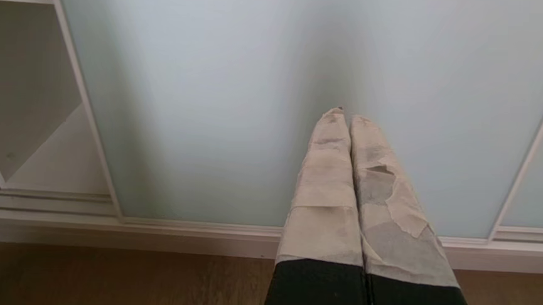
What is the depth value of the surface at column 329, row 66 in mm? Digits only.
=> 629
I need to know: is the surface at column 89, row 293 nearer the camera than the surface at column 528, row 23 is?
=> no
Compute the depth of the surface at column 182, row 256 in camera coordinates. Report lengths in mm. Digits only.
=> 916
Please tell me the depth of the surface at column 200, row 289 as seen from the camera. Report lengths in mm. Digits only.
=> 851
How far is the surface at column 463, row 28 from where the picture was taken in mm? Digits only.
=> 565
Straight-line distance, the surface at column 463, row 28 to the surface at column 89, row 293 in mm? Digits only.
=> 838
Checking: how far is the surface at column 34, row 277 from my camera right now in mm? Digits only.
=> 873
